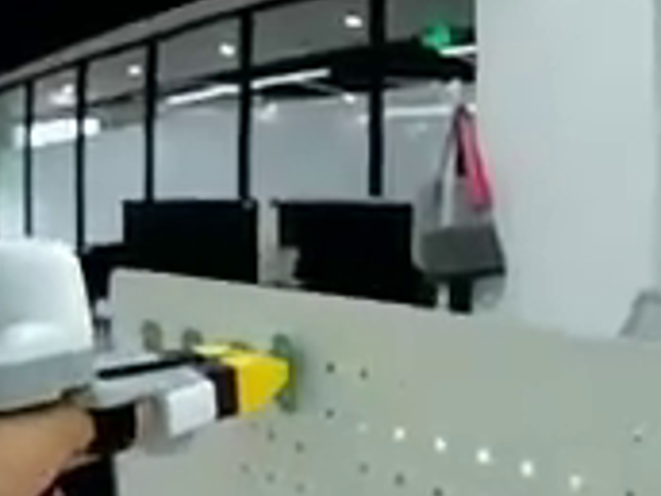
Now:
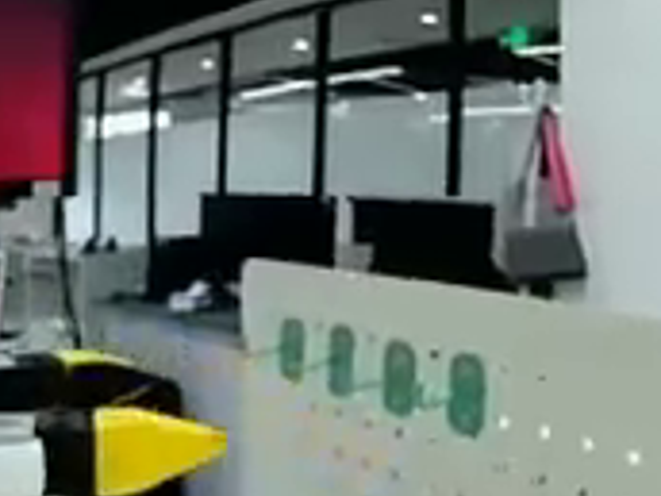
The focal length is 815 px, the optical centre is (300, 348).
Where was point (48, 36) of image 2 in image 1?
out of view
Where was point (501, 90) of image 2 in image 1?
[424, 90]
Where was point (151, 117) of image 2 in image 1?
[79, 125]
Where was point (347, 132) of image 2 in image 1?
[273, 135]
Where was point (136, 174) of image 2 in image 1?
[65, 182]
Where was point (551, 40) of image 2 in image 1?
[469, 40]
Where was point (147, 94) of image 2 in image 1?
[75, 101]
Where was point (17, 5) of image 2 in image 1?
out of view
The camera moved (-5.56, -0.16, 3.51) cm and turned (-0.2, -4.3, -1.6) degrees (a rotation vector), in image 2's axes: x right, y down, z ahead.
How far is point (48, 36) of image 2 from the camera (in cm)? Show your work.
In image 1: out of view, so can't triangulate
Depth ~ 66.5 cm
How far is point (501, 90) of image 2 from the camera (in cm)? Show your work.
In image 1: (424, 90)
Lens distortion: too large to triangulate
Depth ~ 379.4 cm
